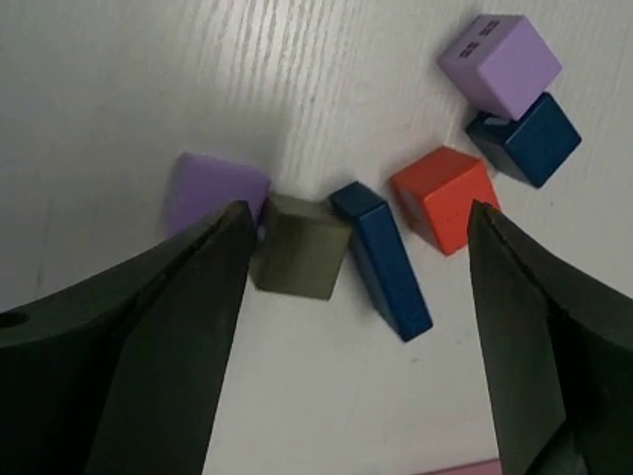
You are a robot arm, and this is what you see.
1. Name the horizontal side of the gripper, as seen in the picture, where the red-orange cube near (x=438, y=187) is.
right
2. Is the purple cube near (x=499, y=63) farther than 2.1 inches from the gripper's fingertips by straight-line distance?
Yes
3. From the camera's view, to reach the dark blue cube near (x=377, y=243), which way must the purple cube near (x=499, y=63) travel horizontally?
left
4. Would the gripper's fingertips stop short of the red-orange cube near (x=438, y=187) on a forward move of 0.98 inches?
Yes
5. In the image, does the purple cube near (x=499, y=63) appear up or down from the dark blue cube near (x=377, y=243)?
up
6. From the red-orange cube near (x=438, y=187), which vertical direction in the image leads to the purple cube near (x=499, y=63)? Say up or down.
up
